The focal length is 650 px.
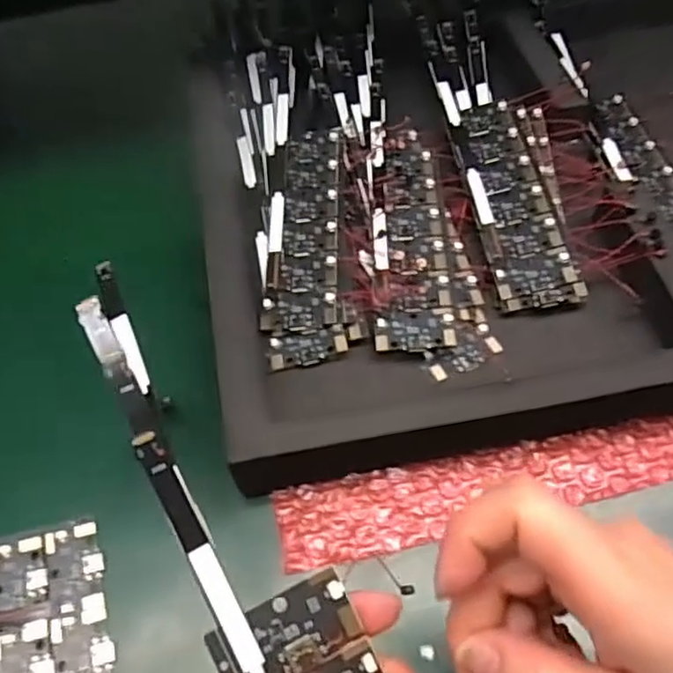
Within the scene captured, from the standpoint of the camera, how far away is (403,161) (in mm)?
359

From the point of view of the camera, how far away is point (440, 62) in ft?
1.297

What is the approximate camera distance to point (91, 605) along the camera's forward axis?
0.263 meters

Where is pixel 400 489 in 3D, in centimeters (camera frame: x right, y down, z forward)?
(2.8, 6.7, 28.3)

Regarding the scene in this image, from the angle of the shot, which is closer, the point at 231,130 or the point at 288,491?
the point at 288,491

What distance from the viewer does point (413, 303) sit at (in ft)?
1.006

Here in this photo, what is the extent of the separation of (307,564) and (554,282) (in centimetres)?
17.3

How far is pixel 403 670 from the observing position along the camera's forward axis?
0.179m

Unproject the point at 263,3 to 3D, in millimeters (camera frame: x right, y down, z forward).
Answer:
(-50, -230, 445)

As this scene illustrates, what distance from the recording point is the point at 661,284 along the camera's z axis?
11.69 inches

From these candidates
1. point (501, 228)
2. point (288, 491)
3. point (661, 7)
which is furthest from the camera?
point (661, 7)

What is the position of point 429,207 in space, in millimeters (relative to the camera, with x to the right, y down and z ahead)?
(49, -68, 340)

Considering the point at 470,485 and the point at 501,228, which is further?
the point at 501,228

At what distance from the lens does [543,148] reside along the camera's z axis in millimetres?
357

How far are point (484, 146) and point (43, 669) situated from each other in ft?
1.067

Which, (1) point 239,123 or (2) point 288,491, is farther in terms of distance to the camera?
(1) point 239,123

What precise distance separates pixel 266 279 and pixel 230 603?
18.0 cm

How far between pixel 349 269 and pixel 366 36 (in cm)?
19.1

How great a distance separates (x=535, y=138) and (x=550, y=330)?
11.7 centimetres

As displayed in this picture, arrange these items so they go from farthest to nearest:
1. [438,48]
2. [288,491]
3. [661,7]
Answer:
[661,7] → [438,48] → [288,491]

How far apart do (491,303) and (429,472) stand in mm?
89

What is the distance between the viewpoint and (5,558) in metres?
0.270

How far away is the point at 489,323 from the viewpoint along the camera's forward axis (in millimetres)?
310
